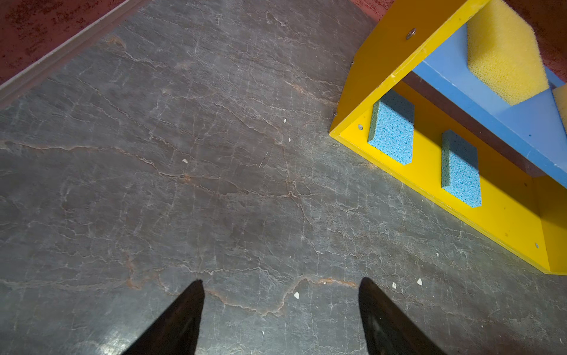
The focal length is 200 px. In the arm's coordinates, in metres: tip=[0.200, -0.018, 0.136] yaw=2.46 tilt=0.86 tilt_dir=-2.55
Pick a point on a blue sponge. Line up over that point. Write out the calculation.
Blue sponge: at (459, 156)
Spot straight below the gripper: (239, 271)
Error right in the picture ≈ 0.383 m
Error up in the picture ≈ 0.171 m
Picture right, in the arm's axes = (cos(yaw), sin(yaw)) = (cos(2.46), sin(2.46)) = (-0.777, 0.630)
Picture up, in the arm's axes = (-sin(yaw), cos(yaw)) = (-0.630, -0.777)
Move = error right × picture right + error up × picture up = 0.383 × (-0.777, 0.630) + 0.171 × (-0.630, -0.777) = (-0.405, 0.108) m
Target = tip + move = (0.200, -0.018) + (-0.405, 0.108) = (-0.205, 0.090) m
Length of the move = √((-0.405)² + 0.108²) = 0.419 m
Lined up to begin with (within 0.02 m)? 0.419 ≥ 0.02, so no
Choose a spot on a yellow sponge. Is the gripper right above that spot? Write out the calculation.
Yellow sponge: at (505, 59)
Spot straight below the gripper: (239, 271)
Error right in the picture ≈ 0.218 m
Error up in the picture ≈ 0.178 m
Picture right, in the arm's axes = (cos(yaw), sin(yaw)) = (cos(2.46), sin(2.46)) = (-0.777, 0.630)
Picture up, in the arm's axes = (-sin(yaw), cos(yaw)) = (-0.630, -0.777)
Move = error right × picture right + error up × picture up = 0.218 × (-0.777, 0.630) + 0.178 × (-0.630, -0.777) = (-0.282, -0.001) m
Target = tip + move = (0.200, -0.018) + (-0.282, -0.001) = (-0.082, -0.019) m
Length of the move = √((-0.282)² + (-0.001)²) = 0.282 m
Lined up (within 0.02 m)? 0.282 ≥ 0.02, so no
